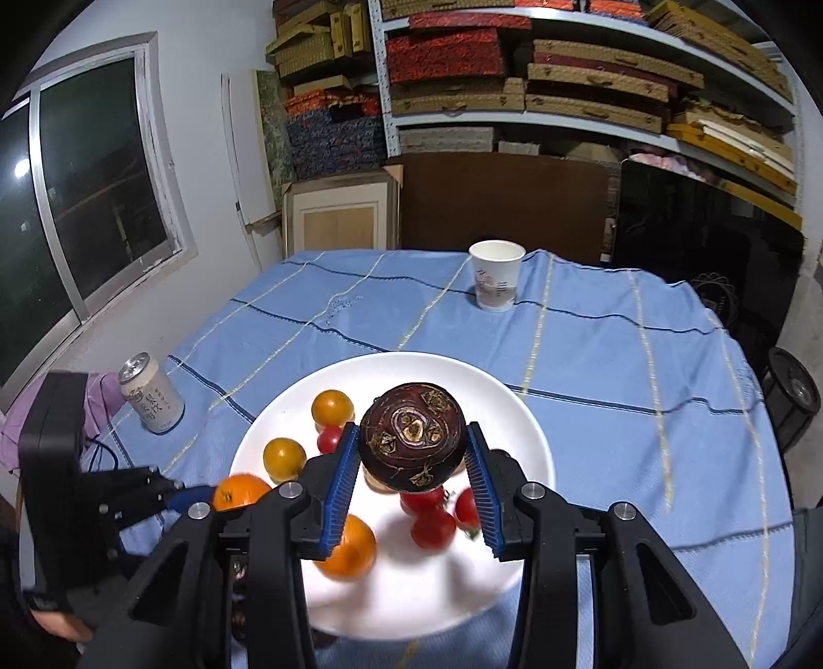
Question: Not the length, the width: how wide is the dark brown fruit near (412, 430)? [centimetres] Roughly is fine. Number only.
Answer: 4

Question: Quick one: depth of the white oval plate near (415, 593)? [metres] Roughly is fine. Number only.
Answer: 0.17

